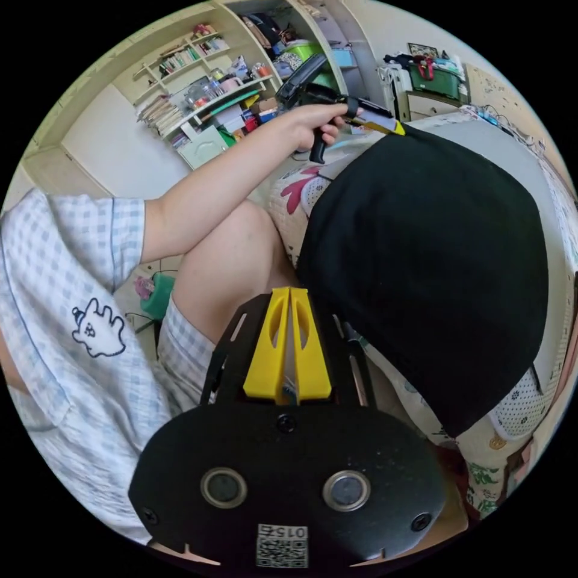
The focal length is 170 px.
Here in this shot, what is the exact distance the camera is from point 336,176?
0.282 meters

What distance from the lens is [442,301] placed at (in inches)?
5.95

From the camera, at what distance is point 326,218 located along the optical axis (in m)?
0.266

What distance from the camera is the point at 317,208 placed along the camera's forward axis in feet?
0.903

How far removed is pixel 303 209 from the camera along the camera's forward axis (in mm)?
328

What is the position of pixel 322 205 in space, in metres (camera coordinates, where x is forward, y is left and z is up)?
(0.272, -0.056, 0.160)

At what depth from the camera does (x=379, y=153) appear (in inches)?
10.85

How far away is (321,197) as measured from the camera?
276 mm

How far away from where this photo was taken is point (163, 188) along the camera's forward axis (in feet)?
5.882

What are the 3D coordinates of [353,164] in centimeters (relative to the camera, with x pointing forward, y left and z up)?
(28.5, -13.4, 28.0)

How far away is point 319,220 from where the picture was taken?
27.3 centimetres
